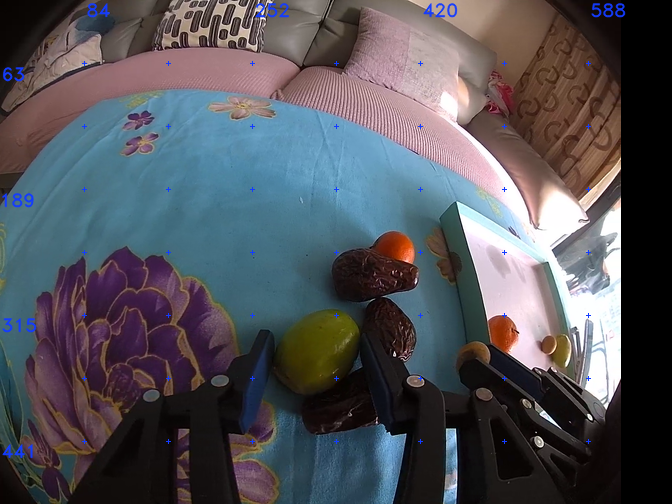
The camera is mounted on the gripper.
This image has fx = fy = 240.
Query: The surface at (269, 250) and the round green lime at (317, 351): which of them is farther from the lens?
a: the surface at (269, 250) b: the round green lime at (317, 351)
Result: a
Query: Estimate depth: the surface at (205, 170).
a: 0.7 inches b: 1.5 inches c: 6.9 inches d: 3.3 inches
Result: c
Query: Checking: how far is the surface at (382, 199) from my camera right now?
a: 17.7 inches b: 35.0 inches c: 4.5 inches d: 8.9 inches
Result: d
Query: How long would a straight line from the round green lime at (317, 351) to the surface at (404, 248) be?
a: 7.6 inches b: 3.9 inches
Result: b
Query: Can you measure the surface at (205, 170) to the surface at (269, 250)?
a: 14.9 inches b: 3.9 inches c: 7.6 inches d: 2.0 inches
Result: b
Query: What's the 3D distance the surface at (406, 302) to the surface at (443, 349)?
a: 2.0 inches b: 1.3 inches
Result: a
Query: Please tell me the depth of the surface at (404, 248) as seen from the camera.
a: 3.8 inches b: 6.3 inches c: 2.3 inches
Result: b
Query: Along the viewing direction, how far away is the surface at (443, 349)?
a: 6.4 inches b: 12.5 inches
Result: a
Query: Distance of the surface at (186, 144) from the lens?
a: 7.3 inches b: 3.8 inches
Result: a
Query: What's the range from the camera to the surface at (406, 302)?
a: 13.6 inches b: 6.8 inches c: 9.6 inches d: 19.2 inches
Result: b
